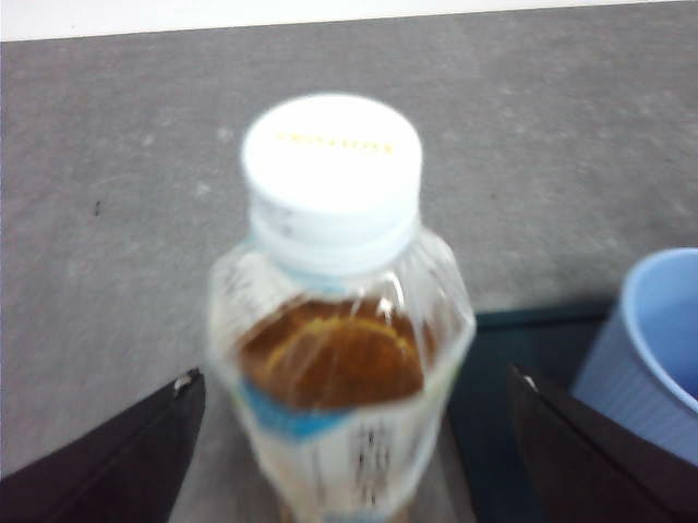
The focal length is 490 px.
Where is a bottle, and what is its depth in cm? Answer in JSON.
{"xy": [333, 361], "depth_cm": 10.6}
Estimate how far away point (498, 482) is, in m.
0.251
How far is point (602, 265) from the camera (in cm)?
34.7
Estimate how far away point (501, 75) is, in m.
0.502
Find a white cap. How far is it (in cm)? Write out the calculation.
Position in the image: (333, 153)
Edges: (332, 94), (332, 278)
Apparent span = 278 - 94 = 184 px
Physical span ≈ 3.8 cm
Distance = focal length * physical span / apparent span = 490 * 3.8 / 184 = 10.1 cm
